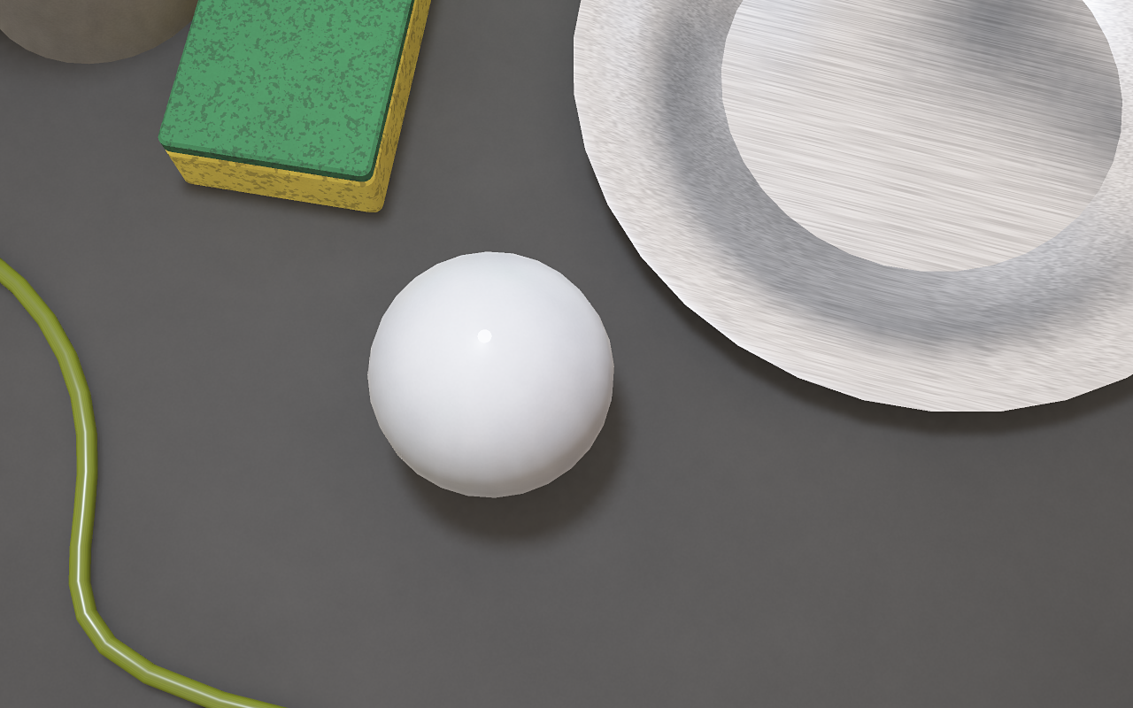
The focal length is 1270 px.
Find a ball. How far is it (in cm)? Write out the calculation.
Location: (490, 374)
Edges: (423, 273), (559, 476)
Size in the image = sqrt((559 - 423)**2 + (476 - 273)**2) = 244 px
Actual size ~ 6.4 cm
Distance = focal length * actual size / size in the image = 1270 * 6.4 / 244 = 33.3 cm
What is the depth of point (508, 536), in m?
0.367
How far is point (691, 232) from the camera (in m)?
0.381
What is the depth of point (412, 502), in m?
0.370
